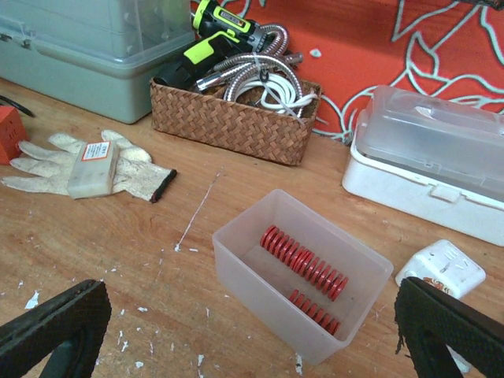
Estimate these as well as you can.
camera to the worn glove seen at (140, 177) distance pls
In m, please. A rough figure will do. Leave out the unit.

0.42

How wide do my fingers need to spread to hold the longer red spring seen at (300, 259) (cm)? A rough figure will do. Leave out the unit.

3

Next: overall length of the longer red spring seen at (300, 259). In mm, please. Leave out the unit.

100

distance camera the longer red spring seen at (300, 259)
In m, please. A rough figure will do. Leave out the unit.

0.33

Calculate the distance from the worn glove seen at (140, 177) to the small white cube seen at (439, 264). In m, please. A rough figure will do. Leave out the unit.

0.38

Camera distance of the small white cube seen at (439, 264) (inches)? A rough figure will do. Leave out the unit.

13

